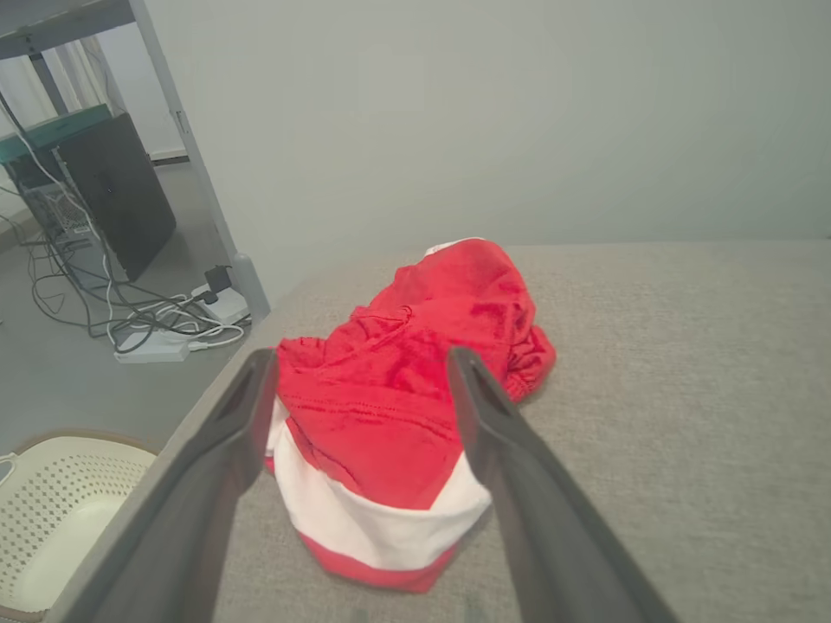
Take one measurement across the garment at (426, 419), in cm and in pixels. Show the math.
True span: about 17.6 cm
Edges: (285, 508), (550, 343)
Span in pixels = sqrt((550 - 285)^2 + (508 - 343)^2) = 312 px
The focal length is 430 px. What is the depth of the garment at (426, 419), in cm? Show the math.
Distance from the camera = focal length * true span / span in pixels = 430 * 17.6 / 312 = 24.3 cm
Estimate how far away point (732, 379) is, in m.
0.227
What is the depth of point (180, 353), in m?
1.051
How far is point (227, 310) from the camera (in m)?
1.170
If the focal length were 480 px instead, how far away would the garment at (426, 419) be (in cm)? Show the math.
Distance from the camera = focal length * true span / span in pixels = 480 * 17.6 / 312 = 27.1 cm
